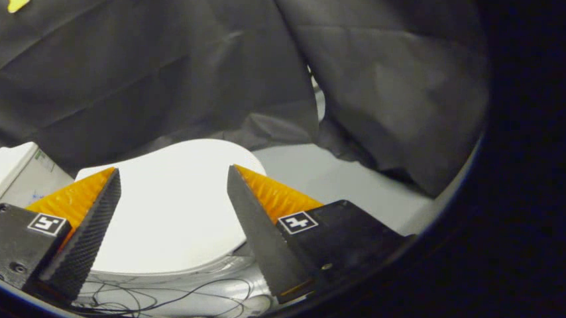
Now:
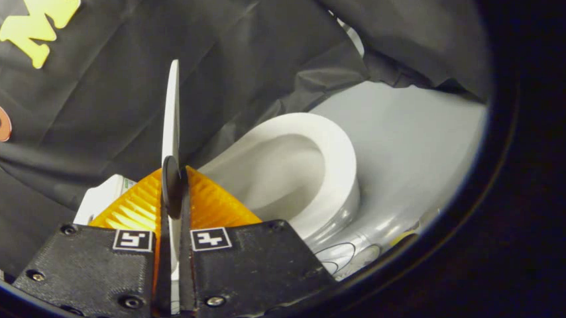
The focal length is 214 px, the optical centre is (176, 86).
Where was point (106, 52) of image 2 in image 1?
[77, 23]
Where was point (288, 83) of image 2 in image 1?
[238, 119]
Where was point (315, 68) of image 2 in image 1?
[269, 115]
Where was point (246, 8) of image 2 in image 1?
[229, 33]
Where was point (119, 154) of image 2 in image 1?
[49, 125]
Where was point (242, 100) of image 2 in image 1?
[182, 117]
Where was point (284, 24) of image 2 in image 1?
[257, 61]
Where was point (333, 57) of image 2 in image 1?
[290, 111]
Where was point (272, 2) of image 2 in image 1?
[256, 37]
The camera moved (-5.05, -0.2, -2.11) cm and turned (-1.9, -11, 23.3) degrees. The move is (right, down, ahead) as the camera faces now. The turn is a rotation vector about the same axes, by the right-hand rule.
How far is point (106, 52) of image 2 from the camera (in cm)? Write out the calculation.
In image 1: (77, 23)
Lens distortion: too large to triangulate
Estimated depth ~ 88.2 cm
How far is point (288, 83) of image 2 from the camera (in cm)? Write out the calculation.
In image 1: (238, 119)
Lens distortion: too large to triangulate
Estimated depth ~ 99.9 cm
